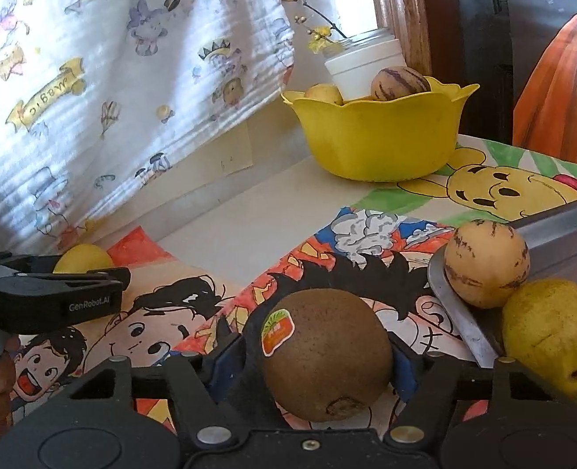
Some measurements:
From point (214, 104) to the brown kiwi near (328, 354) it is 278 millimetres.
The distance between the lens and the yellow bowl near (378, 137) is 284 millimetres.
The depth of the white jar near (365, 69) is 283 millimetres.
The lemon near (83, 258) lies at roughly 217 millimetres from the camera.
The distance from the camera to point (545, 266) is 173 millimetres.
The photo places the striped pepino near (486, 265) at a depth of 144 millimetres.
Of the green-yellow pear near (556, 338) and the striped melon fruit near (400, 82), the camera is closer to the green-yellow pear.
